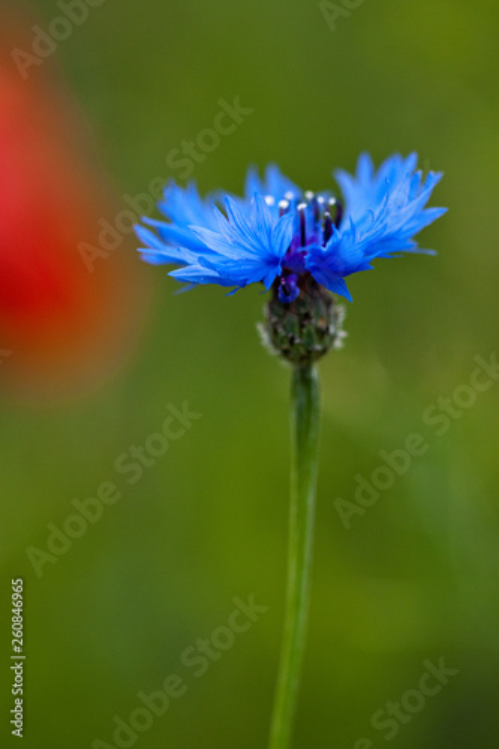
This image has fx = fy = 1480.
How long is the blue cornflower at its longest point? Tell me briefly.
Somewhere around 3.9 centimetres.

